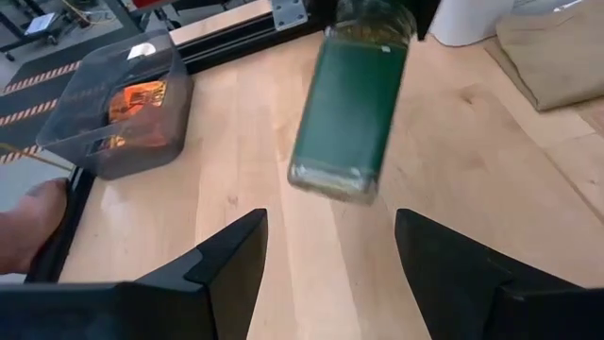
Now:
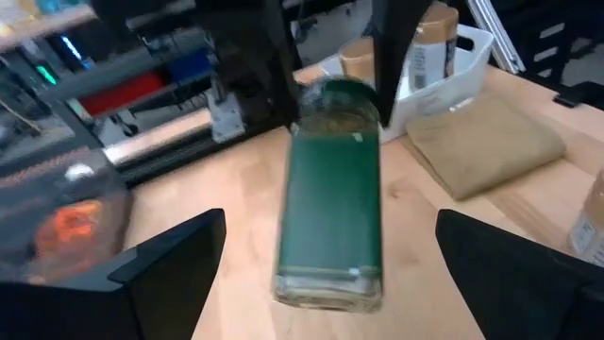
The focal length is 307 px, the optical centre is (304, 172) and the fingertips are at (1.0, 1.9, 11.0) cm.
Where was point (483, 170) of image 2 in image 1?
[575, 83]
